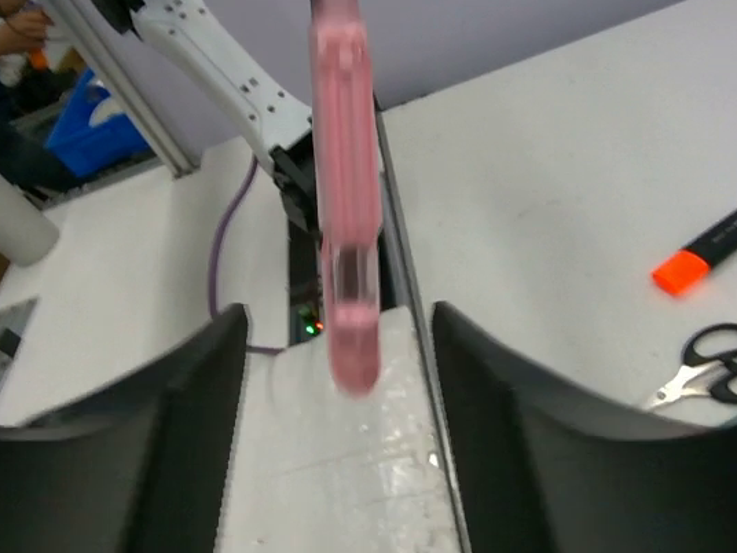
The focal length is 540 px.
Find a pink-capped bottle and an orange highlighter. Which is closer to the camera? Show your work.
Pink-capped bottle: pixel (344, 127), depth ~ 11.7 cm
Orange highlighter: pixel (723, 240), depth ~ 41.9 cm
Depths: 11.7 < 41.9
Closer: pink-capped bottle
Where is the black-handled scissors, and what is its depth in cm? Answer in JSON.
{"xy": [736, 361], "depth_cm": 37.0}
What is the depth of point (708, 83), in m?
0.553
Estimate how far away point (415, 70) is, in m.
0.754
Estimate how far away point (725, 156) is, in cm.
48.6
